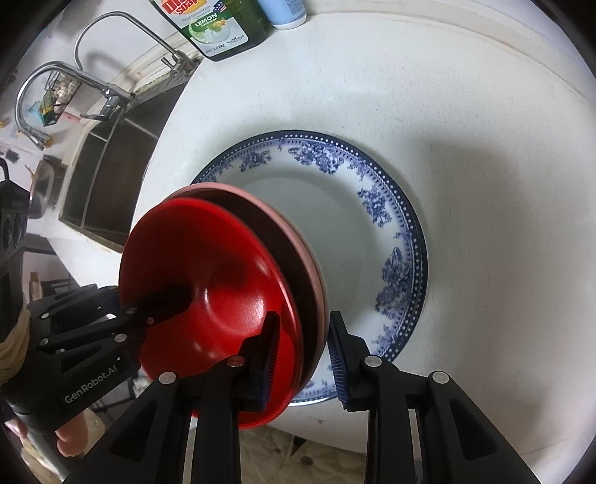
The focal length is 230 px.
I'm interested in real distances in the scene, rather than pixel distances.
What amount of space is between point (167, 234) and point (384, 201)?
0.458ft

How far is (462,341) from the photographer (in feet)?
0.447

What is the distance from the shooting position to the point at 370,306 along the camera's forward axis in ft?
0.458

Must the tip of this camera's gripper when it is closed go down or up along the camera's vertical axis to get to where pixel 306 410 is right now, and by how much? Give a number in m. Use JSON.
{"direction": "down", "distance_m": 0.097}

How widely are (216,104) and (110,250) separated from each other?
10.87 inches

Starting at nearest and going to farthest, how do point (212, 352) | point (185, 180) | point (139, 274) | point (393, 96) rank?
point (139, 274)
point (212, 352)
point (393, 96)
point (185, 180)

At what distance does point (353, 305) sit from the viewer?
14.5 centimetres

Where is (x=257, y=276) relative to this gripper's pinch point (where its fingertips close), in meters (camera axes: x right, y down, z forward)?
(-0.029, -0.023, 0.013)

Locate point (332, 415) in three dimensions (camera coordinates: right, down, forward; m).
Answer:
(0.026, 0.135, 0.159)

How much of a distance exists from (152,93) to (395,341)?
60.5 cm

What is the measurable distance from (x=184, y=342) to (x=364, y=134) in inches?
8.58

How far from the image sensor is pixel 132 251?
0.368ft

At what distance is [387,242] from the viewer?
139 mm

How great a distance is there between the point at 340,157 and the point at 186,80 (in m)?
0.382

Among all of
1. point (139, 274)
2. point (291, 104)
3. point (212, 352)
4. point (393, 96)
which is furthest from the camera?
point (291, 104)

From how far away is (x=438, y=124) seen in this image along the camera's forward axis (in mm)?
153

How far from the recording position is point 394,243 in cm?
13.7

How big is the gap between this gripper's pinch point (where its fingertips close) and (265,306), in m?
0.028

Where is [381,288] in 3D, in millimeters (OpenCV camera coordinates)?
(51, 21, 139)

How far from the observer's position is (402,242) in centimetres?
13.5

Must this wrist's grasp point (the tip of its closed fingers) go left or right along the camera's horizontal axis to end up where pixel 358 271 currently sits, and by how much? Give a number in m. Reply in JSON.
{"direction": "right", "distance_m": 0.036}

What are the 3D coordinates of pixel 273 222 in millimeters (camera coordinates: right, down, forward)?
(-12, -14, 95)

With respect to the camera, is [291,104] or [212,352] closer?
[212,352]

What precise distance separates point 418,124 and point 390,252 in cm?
12.5

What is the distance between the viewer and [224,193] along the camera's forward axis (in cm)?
10.0

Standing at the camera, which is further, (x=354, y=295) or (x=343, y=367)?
(x=354, y=295)
